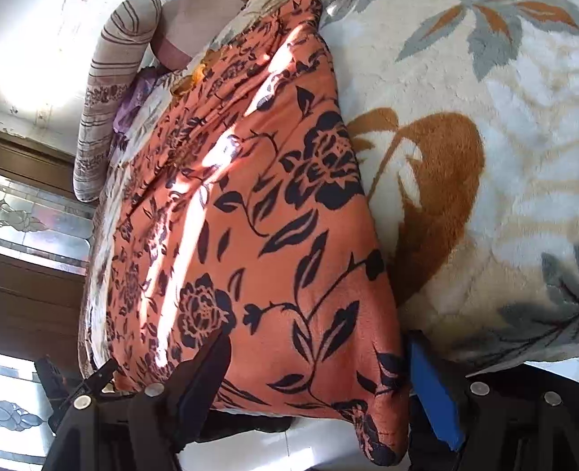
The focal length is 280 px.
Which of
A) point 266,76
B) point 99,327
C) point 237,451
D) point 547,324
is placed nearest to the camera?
point 547,324

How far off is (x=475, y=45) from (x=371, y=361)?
0.18 metres

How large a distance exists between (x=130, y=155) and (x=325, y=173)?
714mm

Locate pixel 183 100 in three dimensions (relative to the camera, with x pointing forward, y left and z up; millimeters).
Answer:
(393, 178, 223)

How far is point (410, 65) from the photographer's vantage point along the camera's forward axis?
0.447 feet

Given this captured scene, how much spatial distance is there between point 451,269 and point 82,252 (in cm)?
142.3

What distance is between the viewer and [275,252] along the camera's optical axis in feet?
0.50

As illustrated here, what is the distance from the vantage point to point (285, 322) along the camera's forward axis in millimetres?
138

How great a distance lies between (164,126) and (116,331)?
34.5 cm

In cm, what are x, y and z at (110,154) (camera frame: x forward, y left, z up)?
(79.5, 63.2, 29.4)

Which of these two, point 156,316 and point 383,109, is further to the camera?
point 156,316

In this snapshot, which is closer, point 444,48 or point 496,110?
point 496,110

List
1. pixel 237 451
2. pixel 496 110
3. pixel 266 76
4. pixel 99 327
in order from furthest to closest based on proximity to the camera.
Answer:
pixel 237 451 → pixel 99 327 → pixel 266 76 → pixel 496 110

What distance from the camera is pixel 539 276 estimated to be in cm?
7.2

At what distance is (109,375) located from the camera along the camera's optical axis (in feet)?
1.02

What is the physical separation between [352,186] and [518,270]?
3.29 inches

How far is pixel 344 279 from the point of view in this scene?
11.8 cm

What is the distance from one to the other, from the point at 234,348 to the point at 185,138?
27.4cm

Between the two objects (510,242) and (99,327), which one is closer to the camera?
(510,242)

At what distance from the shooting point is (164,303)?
0.785ft

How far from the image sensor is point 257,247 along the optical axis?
166 millimetres

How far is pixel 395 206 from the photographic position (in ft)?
0.40

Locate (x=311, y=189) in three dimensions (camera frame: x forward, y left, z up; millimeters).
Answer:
(145, -11, 25)
